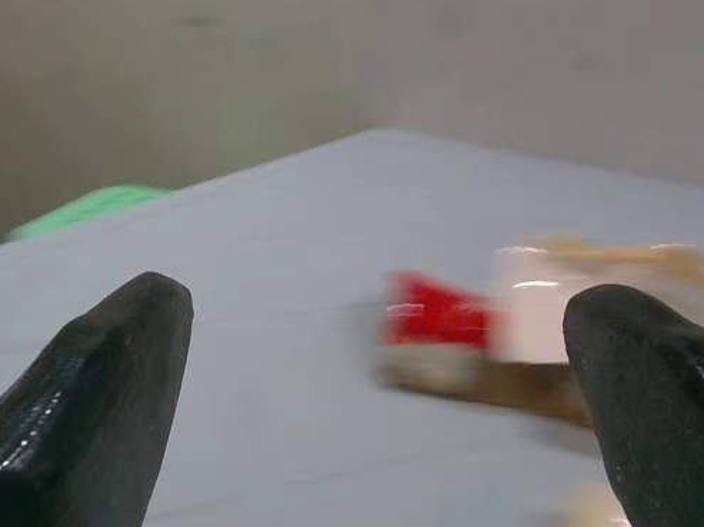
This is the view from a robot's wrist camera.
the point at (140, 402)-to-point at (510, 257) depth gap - 0.23 m.
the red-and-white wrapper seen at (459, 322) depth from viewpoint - 0.27 m.
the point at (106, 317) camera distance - 0.07 m.
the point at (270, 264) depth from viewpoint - 0.37 m.
